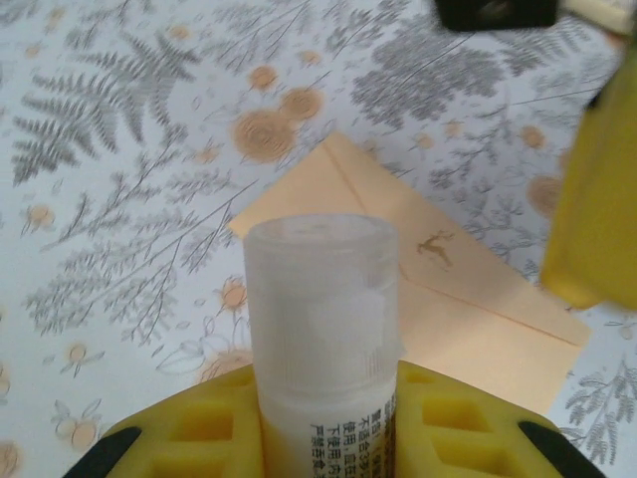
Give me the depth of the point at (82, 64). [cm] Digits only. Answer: 29.1
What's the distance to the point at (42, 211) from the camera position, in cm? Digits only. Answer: 24.2
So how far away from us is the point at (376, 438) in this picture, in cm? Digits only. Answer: 6.1
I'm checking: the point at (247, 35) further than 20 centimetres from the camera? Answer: yes
